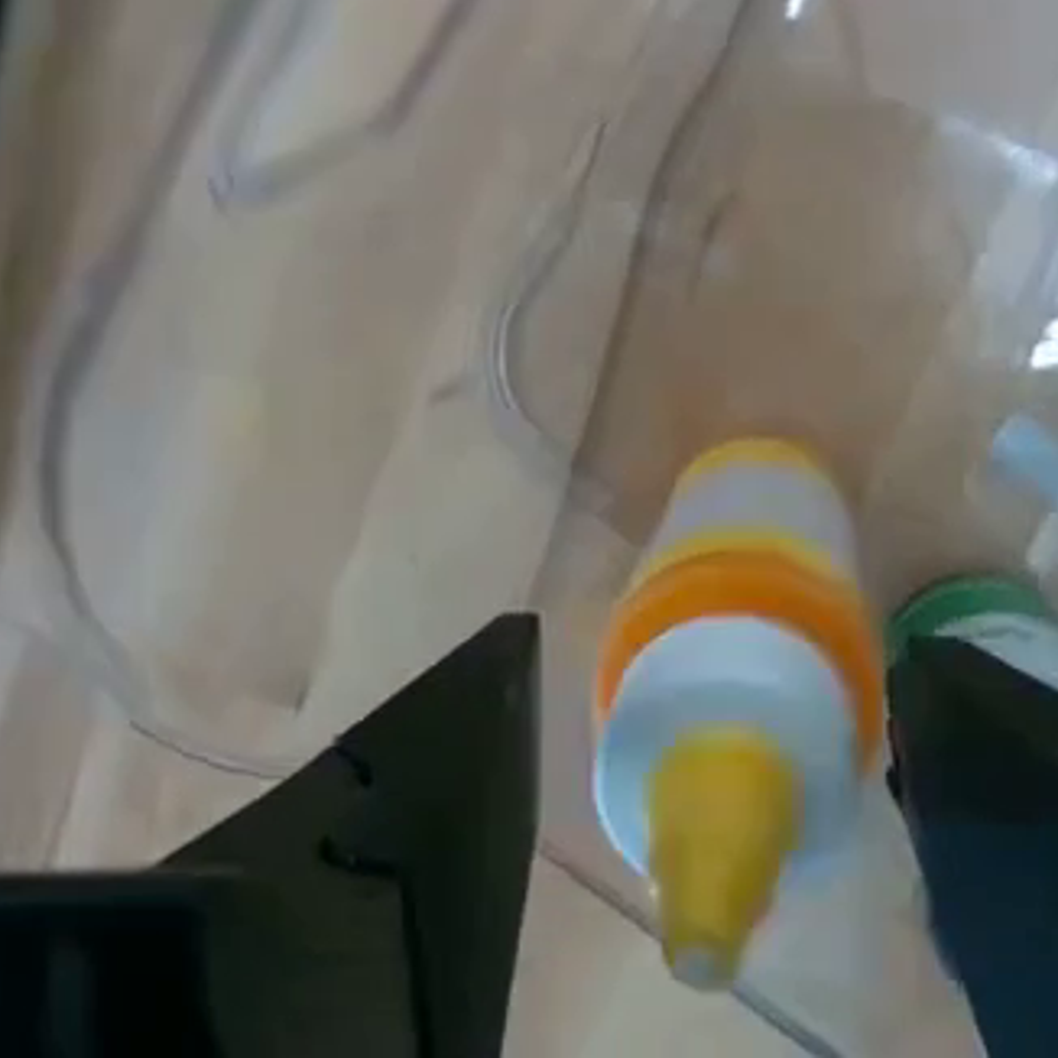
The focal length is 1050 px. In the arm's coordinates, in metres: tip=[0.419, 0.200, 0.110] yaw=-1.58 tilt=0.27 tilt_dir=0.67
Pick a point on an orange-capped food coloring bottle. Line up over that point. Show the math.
Orange-capped food coloring bottle: pixel (728, 686)
Spot straight below the gripper: (729, 668)
Offset right in the picture ~ 0.001 m
Offset up in the picture ~ -0.001 m
Picture right, in the arm's axes = (cos(yaw), sin(yaw)) = (cos(-1.58), sin(-1.58)) = (-0.009, -1.000)
Picture up, in the arm's axes = (-sin(yaw), cos(yaw)) = (1.000, -0.009)
Move = offset right * picture right + offset up * picture up = 0.001 * (-0.009, -1.000) + (-0.001) * (1.000, -0.009) = (-0.001, -0.001) m
New position = tip + move = (0.419, 0.200) + (-0.001, -0.001) = (0.418, 0.199) m
Length of the move = sqrt((-0.001)**2 + (-0.001)**2) = 0.001 m
Lined up before moving (within 0.02 m)? 0.001 < 0.02, so yes
